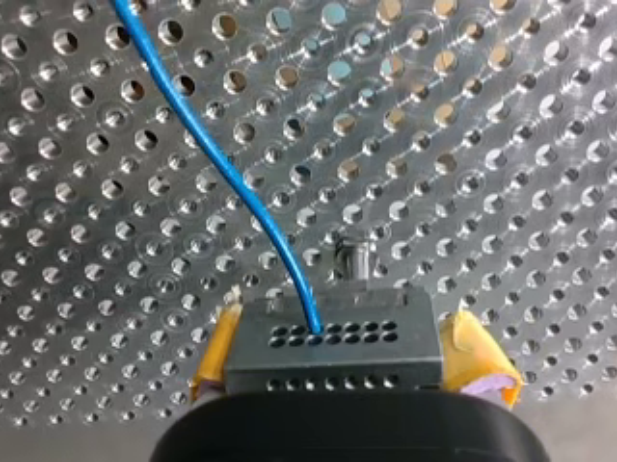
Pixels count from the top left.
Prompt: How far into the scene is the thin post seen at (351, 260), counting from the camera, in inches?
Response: 10.0

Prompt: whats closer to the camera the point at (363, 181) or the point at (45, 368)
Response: point at (363, 181)

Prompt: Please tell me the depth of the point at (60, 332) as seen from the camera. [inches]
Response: 11.5

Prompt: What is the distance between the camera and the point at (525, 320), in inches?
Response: 10.7

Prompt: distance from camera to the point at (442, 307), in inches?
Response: 10.7

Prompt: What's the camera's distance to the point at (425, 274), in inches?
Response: 10.4

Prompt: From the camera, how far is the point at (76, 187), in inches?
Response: 10.0

